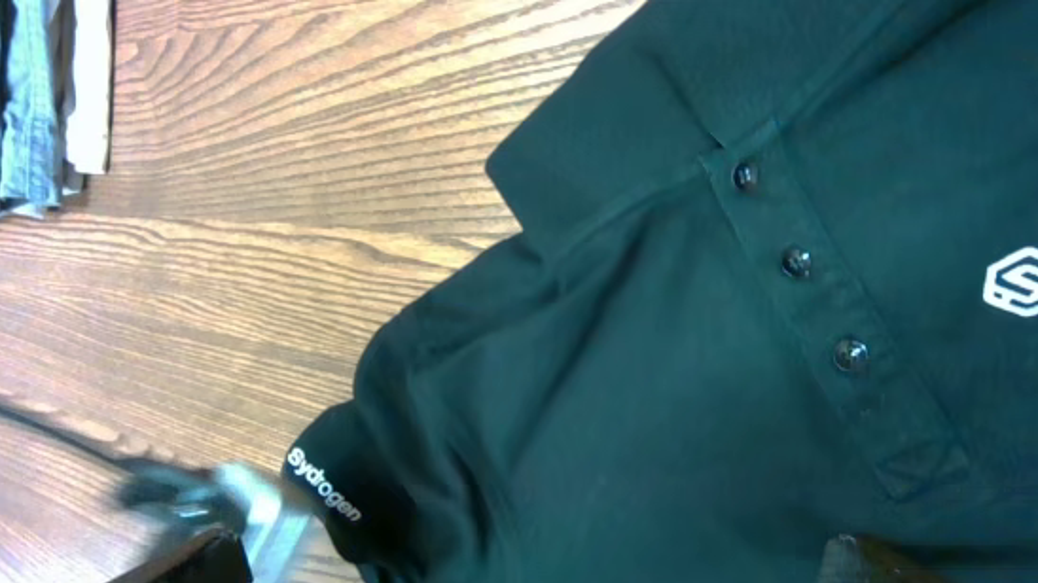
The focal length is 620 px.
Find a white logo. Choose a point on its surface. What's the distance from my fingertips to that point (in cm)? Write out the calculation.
Where the fingertips would meet: pixel (531, 563), depth ~ 9.5 cm
White logo: pixel (1027, 282), depth ~ 18.0 cm
Forward = object depth - fingertip depth = 18.0 - 9.5 = 8.5 cm
Right of the fingertips ~ 14.7 cm
Down from the fingertips ~ -5.1 cm
Straight-line distance = sqrt(forward**2 + right**2 + down**2) = sqrt(8.5**2 + 14.7**2 + (-5.1)**2) = 17.7 cm
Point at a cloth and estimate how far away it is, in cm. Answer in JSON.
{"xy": [788, 347], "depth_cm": 21.1}
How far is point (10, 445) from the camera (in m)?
0.550
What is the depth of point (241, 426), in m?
0.392
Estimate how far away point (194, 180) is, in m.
0.403
